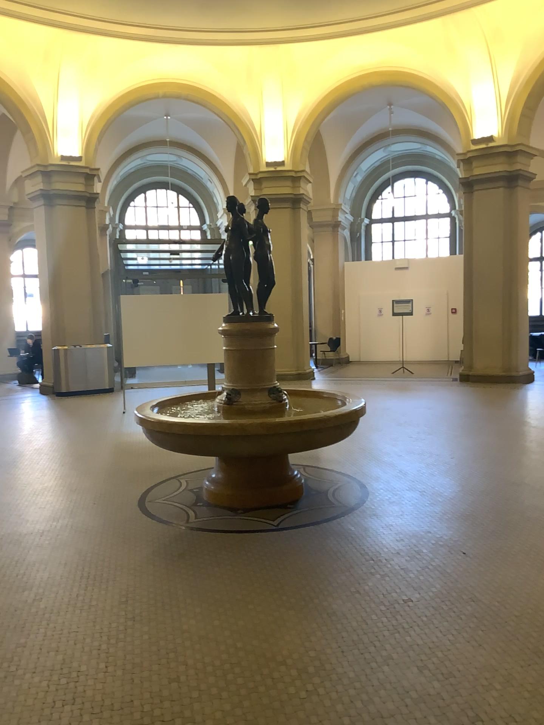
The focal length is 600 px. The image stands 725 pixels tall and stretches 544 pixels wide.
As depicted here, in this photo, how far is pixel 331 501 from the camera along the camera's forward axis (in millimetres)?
4836

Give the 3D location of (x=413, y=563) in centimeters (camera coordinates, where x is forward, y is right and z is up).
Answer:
(364, 87, -127)

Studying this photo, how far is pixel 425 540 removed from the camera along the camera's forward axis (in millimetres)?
3977

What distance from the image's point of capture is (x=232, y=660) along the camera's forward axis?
8.85 ft

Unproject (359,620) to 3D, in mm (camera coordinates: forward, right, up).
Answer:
(2998, 444, -1326)

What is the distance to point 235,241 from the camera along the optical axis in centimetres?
492

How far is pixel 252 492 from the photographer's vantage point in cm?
485

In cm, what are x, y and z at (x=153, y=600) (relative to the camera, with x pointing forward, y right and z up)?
(326, -64, -134)

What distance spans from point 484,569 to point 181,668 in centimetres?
188

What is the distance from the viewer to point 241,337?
4945 millimetres

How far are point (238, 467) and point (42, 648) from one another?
226 cm

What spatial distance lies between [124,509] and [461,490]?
272 cm

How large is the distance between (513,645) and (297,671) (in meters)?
1.00

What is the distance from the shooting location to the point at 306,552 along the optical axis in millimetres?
3869

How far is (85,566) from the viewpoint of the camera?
371 cm

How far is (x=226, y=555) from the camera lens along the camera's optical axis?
385 cm
